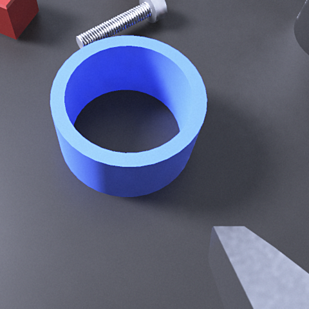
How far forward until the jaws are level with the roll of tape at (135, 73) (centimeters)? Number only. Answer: 20.0
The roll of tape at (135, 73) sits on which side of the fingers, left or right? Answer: right
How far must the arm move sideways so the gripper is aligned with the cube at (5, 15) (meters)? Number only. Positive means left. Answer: 0.062
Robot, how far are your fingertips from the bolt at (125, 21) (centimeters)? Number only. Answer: 24.6
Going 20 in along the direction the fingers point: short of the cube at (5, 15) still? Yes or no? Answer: no
